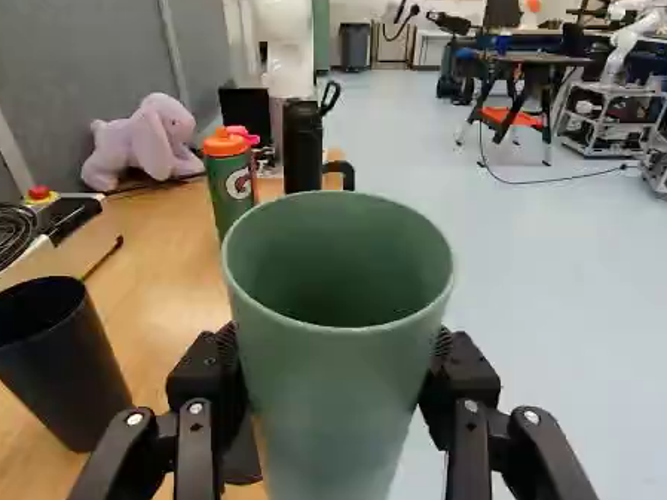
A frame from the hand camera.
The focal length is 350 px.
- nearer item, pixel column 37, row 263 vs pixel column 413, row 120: pixel column 37, row 263
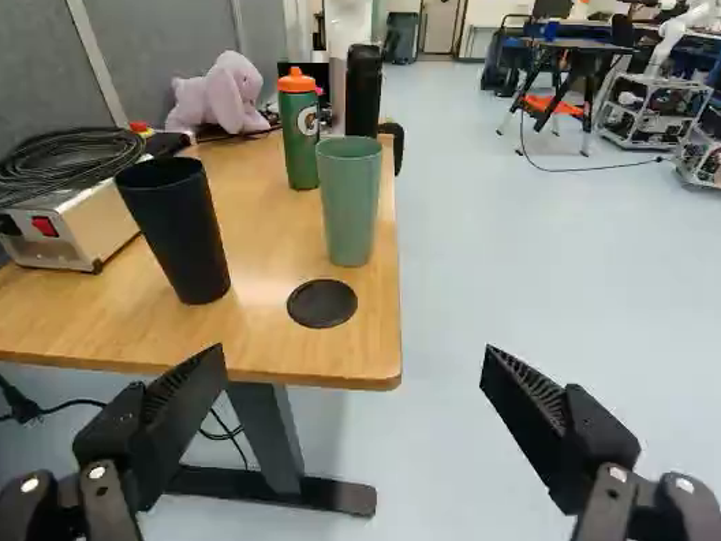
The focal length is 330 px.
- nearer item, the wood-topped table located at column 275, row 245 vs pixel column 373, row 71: wood-topped table located at column 275, row 245
